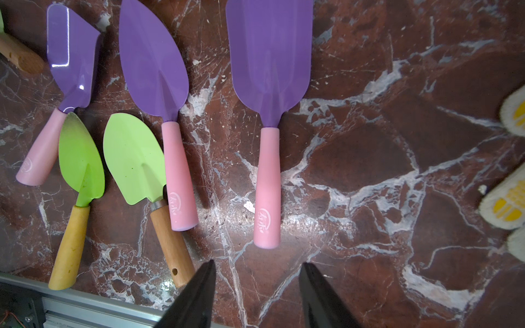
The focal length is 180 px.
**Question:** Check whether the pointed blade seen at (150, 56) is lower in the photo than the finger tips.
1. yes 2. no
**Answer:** 2

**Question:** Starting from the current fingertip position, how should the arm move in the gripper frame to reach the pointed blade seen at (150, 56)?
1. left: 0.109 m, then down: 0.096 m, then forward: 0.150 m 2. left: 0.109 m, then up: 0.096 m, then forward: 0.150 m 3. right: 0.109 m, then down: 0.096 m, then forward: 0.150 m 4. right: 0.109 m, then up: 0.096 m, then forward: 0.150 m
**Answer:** 2

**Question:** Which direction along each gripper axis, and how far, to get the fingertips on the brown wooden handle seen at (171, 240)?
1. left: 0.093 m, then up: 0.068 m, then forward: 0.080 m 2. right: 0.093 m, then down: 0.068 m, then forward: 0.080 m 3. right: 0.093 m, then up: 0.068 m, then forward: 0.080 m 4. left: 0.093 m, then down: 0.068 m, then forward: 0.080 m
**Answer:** 4

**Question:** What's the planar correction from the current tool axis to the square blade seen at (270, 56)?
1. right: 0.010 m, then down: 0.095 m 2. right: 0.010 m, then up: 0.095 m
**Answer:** 2

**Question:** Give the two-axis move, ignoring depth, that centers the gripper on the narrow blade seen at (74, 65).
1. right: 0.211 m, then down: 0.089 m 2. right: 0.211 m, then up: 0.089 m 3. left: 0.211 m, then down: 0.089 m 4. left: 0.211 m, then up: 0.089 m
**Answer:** 4

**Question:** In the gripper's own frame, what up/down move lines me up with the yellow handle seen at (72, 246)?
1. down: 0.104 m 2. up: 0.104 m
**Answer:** 1

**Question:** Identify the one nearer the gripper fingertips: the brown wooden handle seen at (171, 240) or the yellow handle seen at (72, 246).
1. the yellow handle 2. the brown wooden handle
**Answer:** 2

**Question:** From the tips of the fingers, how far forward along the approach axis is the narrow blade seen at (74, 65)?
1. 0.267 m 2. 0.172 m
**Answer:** 2

